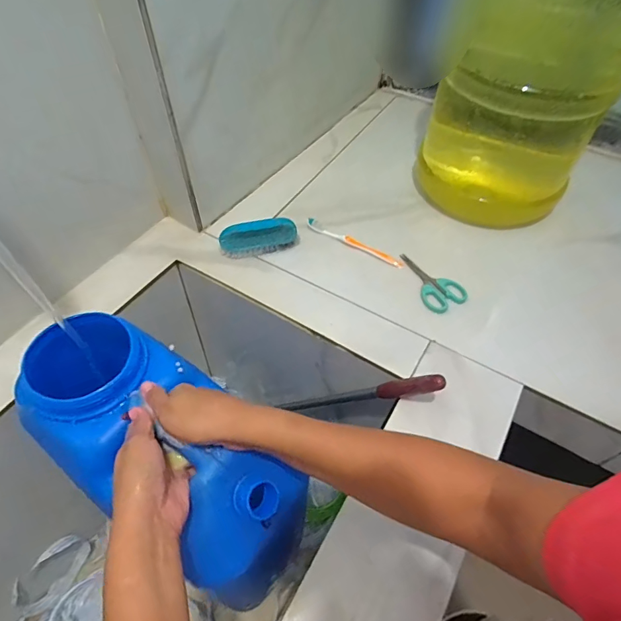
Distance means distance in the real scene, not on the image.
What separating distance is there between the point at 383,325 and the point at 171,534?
375 mm

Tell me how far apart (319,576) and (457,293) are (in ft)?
1.346

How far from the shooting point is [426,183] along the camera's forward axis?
2.394 ft

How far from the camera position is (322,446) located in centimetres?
33.4

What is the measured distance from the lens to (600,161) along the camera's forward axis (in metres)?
0.844

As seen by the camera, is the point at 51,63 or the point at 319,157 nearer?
the point at 51,63

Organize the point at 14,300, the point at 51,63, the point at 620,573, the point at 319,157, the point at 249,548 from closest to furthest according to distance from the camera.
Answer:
the point at 620,573 → the point at 249,548 → the point at 51,63 → the point at 14,300 → the point at 319,157

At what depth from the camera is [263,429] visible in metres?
0.345

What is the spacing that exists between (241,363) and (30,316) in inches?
15.73

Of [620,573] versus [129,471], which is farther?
[129,471]

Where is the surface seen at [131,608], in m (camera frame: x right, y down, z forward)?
(-0.118, 0.197, 0.281)

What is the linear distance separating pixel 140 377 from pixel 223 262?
10.29 inches

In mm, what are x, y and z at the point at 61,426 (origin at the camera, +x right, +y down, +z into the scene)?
(-249, 116, 423)

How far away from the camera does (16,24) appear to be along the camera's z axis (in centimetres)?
44.3

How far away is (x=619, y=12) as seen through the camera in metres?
0.517

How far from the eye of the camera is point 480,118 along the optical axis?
23.46 inches

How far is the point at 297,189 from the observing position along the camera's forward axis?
0.785 m

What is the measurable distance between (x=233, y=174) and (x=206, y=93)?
0.446 feet

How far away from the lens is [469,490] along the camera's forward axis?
11.77 inches

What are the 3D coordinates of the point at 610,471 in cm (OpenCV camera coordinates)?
(41.0, 22.0, 57.9)

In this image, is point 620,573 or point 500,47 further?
point 500,47

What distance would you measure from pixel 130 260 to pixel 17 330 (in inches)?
7.00

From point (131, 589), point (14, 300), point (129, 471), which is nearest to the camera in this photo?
point (131, 589)
